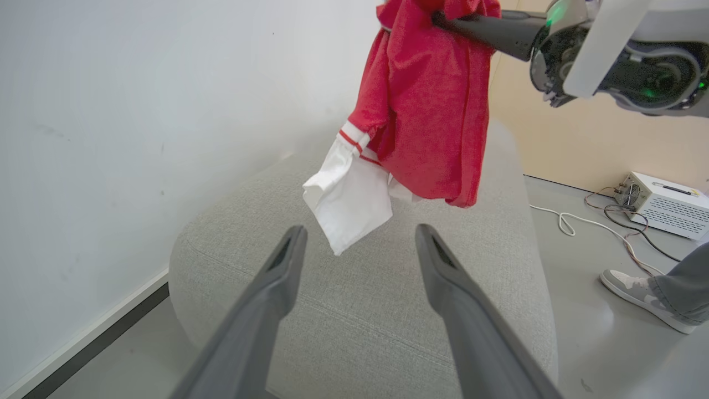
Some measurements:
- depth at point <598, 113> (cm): 128.7
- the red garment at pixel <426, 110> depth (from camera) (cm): 22.3
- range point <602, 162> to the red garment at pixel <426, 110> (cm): 170.4
